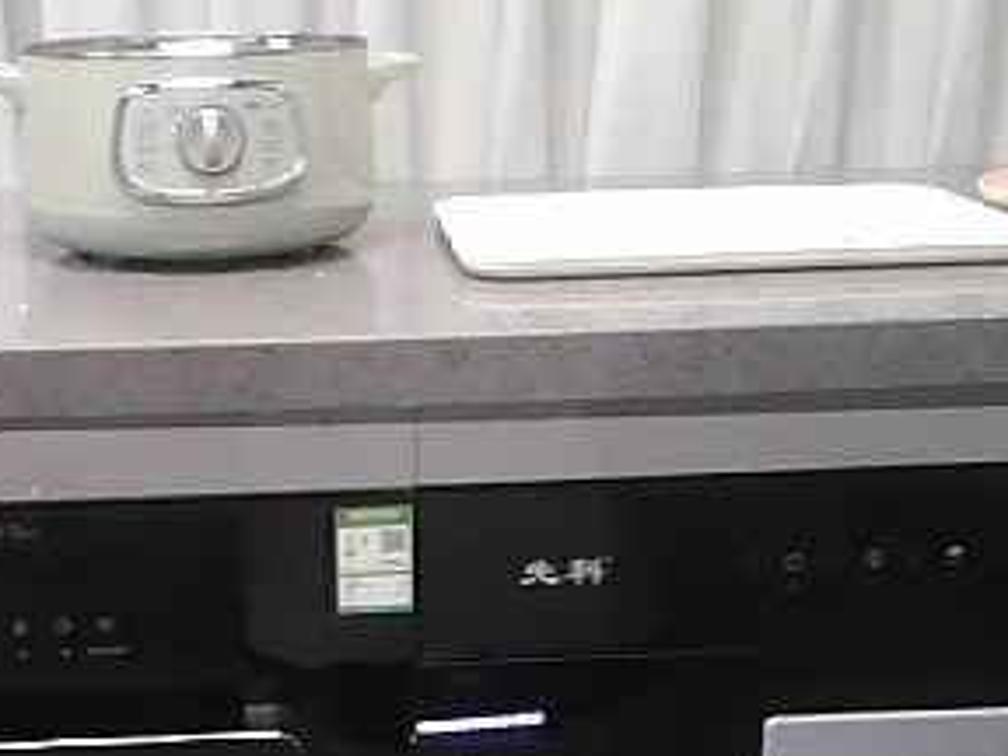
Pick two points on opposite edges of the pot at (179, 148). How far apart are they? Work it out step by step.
True size ≈ 23.2 cm
Endpoints: (22, 148), (372, 148)
Size in pixels = 372 − 22 = 350 px
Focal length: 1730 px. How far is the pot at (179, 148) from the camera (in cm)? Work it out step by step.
Depth = focal length × true size ÷ size in pixels = 1730 × 23.2 ÷ 350 = 114.7 cm
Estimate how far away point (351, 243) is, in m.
1.192
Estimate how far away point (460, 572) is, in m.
0.978
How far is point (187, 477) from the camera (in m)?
0.939
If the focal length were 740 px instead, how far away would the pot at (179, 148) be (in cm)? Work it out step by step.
Depth = focal length × true size ÷ size in pixels = 740 × 23.2 ÷ 350 = 49.1 cm
